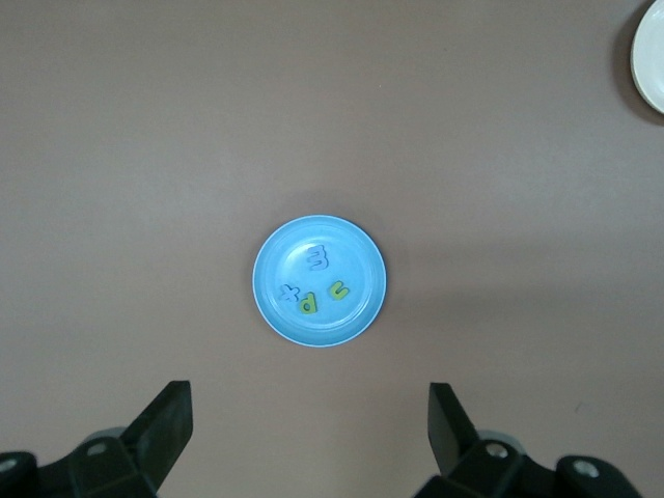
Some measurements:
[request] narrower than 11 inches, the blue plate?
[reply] yes
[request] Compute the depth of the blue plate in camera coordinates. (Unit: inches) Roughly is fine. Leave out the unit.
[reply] 24
